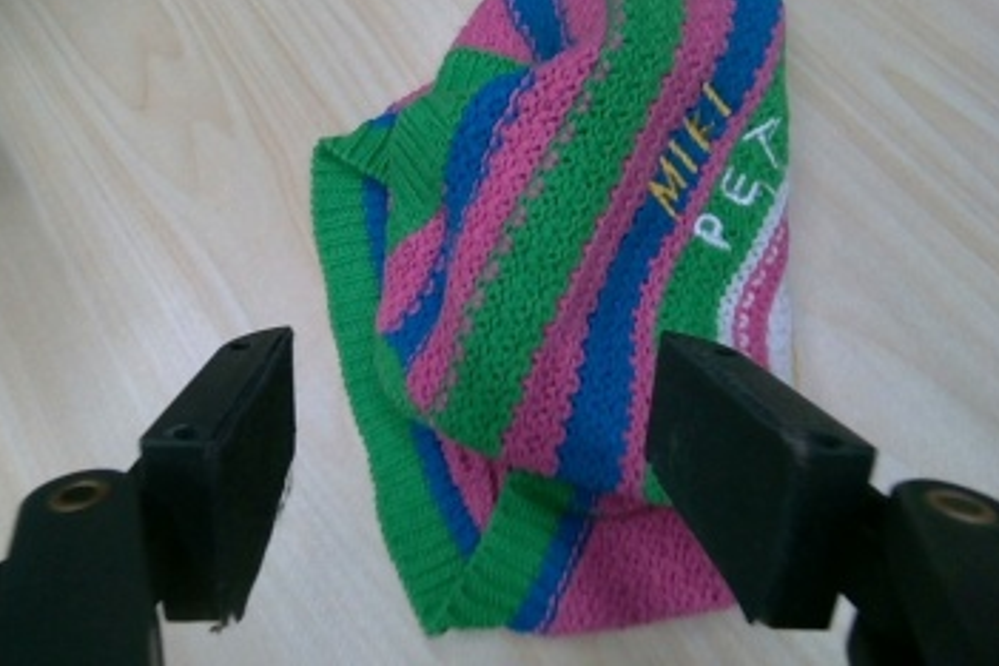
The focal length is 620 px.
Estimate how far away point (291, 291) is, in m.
0.194
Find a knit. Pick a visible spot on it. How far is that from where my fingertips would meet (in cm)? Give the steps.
Where the fingertips would meet: at (460, 360), depth ≈ 11.2 cm
Knit: at (547, 206), depth ≈ 14.1 cm
Forward = object depth - fingertip depth = 14.1 - 11.2 = 2.9 cm
Right of the fingertips ≈ 2.2 cm
Down from the fingertips ≈ -3.3 cm
Distance = √(forward² + right² + down²) = √(2.9² + 2.2² + (-3.3)²) = 4.9 cm
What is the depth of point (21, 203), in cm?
22.3
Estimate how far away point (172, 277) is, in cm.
20.3
